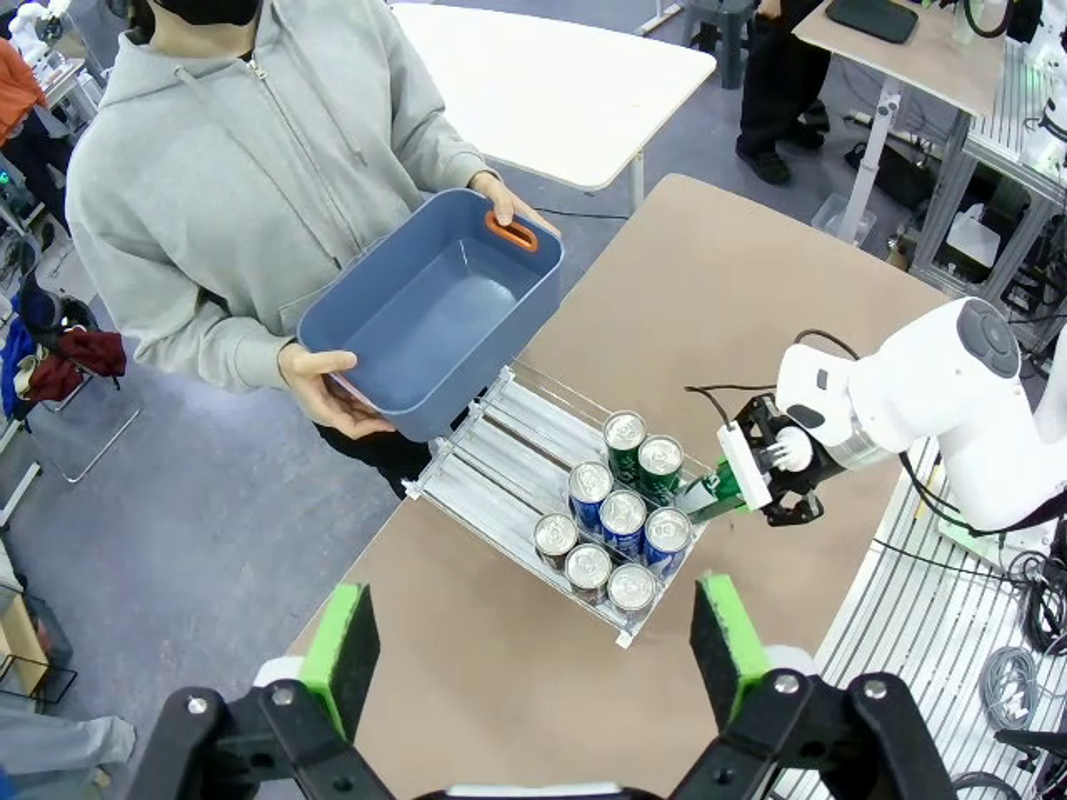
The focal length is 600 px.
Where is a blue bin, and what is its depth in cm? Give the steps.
Position in the image: (445, 300)
Endpoints: (357, 393), (509, 226)
Span in pixels = √((509 - 357)² + (393 - 226)²) = 226 px
Physical span ≈ 27.3 cm
Depth = focal length × physical span / span in pixels = 600 × 27.3 / 226 = 72.5 cm
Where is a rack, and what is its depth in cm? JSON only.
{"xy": [497, 474], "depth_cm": 84.4}
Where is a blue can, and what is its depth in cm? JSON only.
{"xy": [591, 482], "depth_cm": 67.7}
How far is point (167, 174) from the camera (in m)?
0.508
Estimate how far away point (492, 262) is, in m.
0.764
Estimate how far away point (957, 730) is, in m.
0.671
